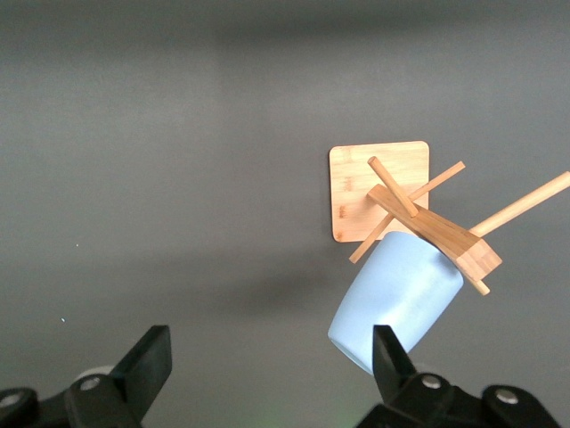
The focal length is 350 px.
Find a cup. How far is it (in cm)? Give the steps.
Position in the image: (406, 283)
Opposite edges: (348, 356), (434, 247)
Apparent span = √((434 − 348)² + (356 − 247)²) = 139 px
Physical span ≈ 11.1 cm
Depth = focal length × physical span ÷ apparent span = 350 × 11.1 ÷ 139 = 27.9 cm
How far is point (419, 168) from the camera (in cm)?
56.6
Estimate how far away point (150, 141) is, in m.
0.576
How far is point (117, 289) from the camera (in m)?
0.628
